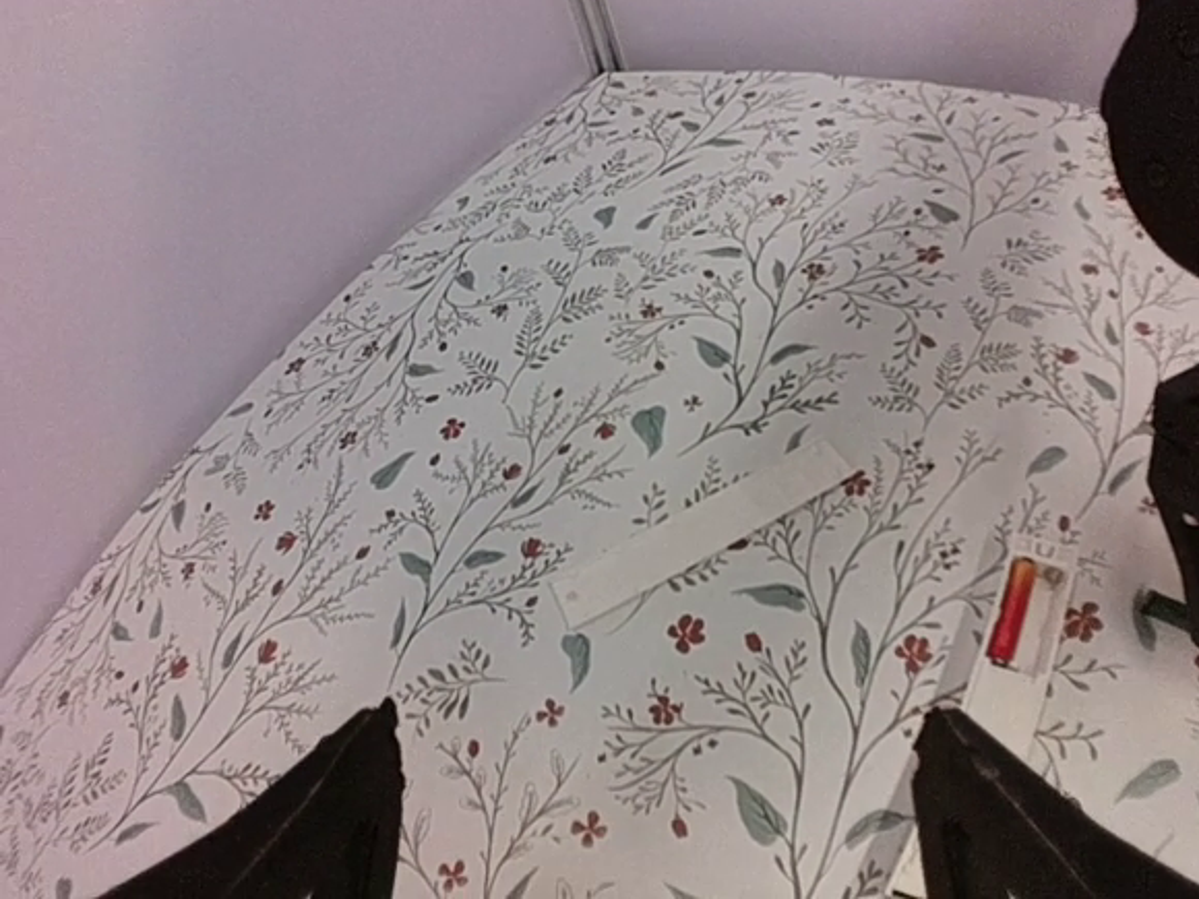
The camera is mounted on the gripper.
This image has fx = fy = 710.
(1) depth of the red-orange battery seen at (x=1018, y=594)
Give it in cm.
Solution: Roughly 24.1 cm.
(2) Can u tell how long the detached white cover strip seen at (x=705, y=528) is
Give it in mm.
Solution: around 148 mm
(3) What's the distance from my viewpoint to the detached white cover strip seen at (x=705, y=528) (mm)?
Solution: Its depth is about 321 mm.
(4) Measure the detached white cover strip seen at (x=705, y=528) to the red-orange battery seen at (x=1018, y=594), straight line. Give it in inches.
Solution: Around 5.6 in, point to point.
